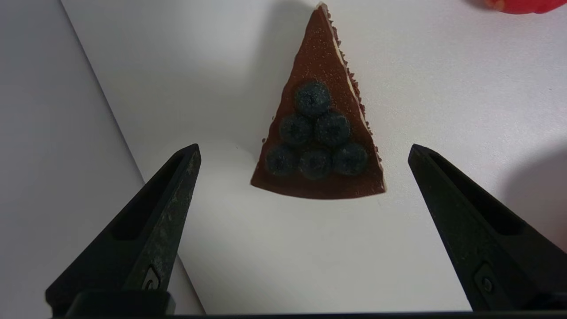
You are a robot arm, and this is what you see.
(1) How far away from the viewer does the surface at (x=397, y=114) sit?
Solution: 6.7 inches.
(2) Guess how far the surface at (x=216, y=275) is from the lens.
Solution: 9.6 inches.
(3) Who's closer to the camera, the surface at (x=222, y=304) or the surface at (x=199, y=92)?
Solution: The surface at (x=199, y=92).
